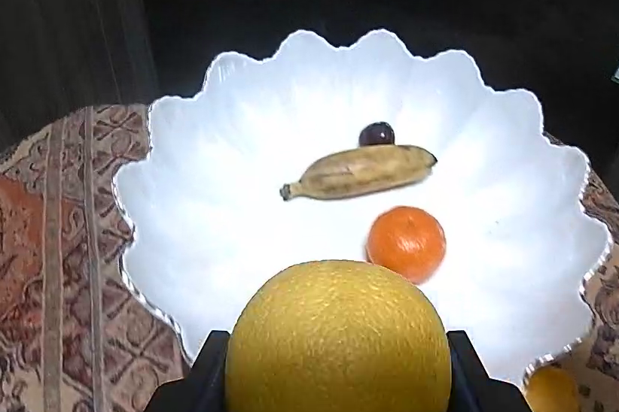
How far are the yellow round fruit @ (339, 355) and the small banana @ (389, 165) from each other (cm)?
22.5 cm
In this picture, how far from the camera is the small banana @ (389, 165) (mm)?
305 mm
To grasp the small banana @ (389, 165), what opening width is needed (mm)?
31 mm
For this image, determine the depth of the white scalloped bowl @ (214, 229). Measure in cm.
28.6 cm
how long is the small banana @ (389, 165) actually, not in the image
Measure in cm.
10.6 cm
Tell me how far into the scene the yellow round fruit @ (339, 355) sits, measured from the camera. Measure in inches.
3.6 in
